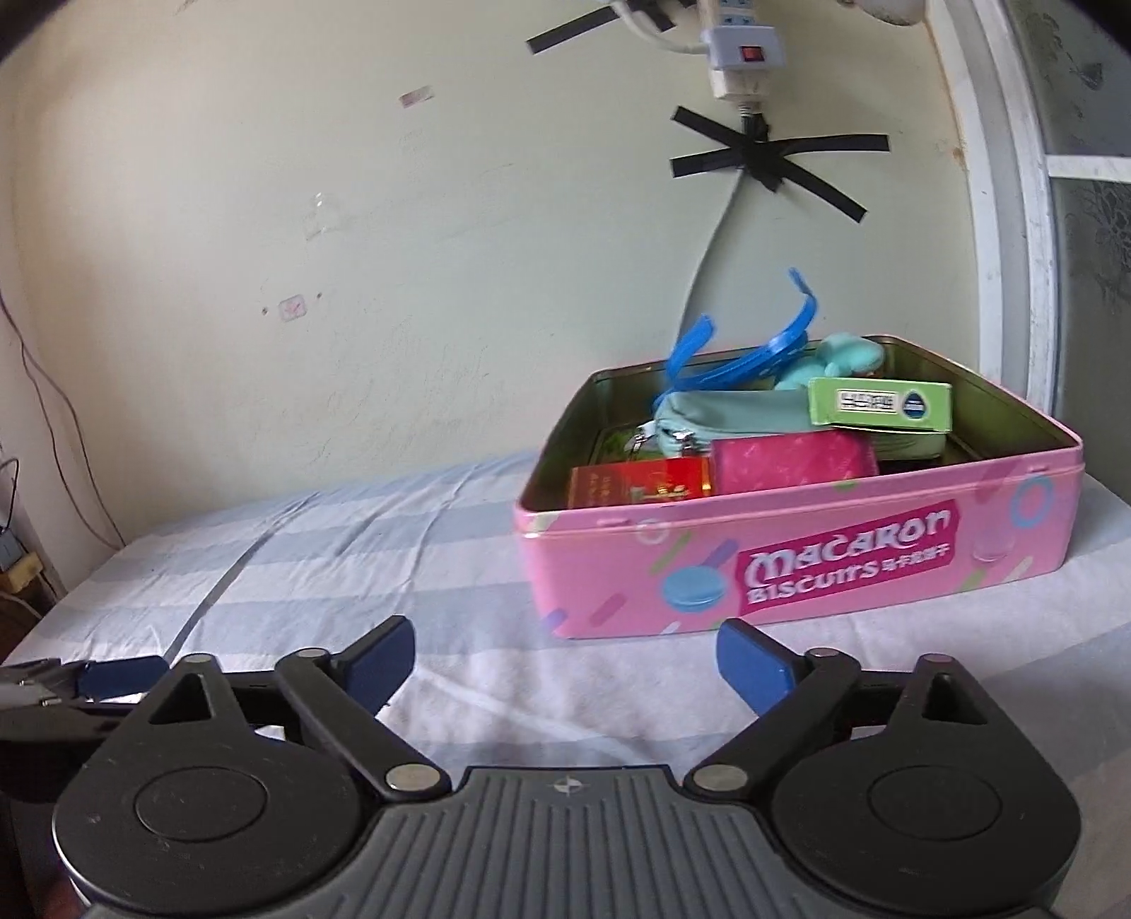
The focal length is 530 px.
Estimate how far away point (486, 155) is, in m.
0.410
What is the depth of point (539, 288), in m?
0.469
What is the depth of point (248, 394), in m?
0.533
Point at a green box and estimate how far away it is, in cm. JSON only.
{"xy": [838, 400], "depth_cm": 24.4}
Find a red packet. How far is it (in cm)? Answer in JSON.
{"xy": [645, 480], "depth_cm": 30.9}
